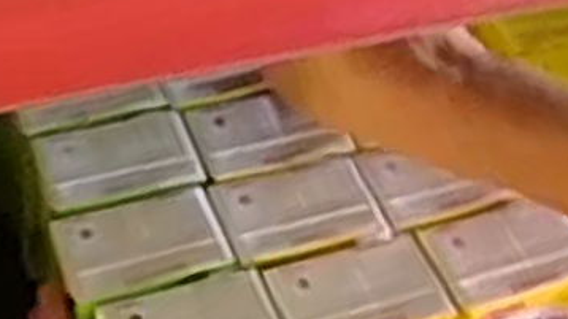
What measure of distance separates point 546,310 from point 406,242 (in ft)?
0.221

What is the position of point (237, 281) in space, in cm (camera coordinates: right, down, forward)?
(-1.8, 4.7, 47.5)

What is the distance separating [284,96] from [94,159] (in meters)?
0.089

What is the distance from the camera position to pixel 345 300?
478 millimetres

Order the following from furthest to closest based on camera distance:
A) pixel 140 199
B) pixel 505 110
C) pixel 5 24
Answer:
1. pixel 140 199
2. pixel 505 110
3. pixel 5 24

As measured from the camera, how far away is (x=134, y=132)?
516 millimetres

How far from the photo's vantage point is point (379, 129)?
469mm

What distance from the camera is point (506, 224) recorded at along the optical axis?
51.1 cm

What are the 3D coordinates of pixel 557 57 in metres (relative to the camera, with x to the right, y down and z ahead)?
(0.126, -0.047, 0.589)

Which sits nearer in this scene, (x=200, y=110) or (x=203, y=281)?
(x=203, y=281)

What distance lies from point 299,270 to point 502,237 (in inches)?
3.35

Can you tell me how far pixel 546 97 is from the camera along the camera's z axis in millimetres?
447

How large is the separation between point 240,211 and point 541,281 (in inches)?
4.74

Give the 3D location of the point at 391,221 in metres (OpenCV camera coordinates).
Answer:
(0.043, 0.025, 0.506)

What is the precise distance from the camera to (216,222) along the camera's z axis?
0.494 meters

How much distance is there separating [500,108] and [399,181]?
0.262ft

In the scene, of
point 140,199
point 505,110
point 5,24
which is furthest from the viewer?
point 140,199

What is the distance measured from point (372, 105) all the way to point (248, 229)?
0.239ft

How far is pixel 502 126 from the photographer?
17.75 inches

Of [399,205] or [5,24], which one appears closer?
[5,24]

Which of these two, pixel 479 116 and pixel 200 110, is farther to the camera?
pixel 200 110

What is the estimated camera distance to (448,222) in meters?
0.508

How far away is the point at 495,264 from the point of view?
497mm
